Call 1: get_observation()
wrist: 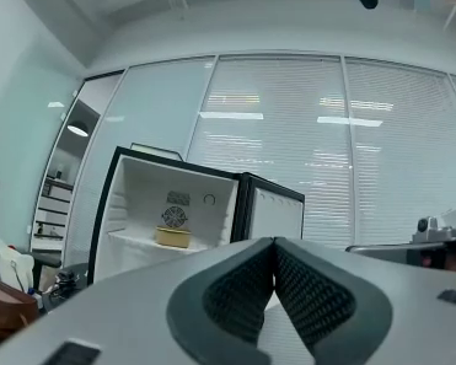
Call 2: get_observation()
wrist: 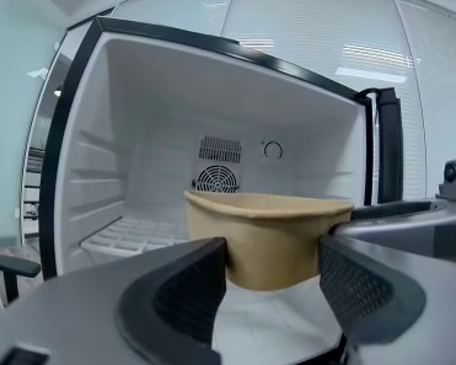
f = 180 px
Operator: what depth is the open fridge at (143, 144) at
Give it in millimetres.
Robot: around 371 millimeters
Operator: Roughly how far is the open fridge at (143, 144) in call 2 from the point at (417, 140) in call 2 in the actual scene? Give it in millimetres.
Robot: around 1061 millimeters
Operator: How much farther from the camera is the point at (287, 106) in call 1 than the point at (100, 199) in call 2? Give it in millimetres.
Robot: 926 millimeters
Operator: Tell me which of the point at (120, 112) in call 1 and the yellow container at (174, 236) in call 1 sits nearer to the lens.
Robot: the yellow container at (174, 236) in call 1
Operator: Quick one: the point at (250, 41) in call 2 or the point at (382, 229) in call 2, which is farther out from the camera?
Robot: the point at (250, 41) in call 2
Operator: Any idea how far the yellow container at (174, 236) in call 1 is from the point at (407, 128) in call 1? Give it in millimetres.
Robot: around 1508 millimeters
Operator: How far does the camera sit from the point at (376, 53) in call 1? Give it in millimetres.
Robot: around 1022 millimeters
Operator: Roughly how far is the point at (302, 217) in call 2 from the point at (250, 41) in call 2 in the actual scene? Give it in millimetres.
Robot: around 1058 millimeters
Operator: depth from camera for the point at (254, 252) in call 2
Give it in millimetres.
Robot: around 96 millimeters
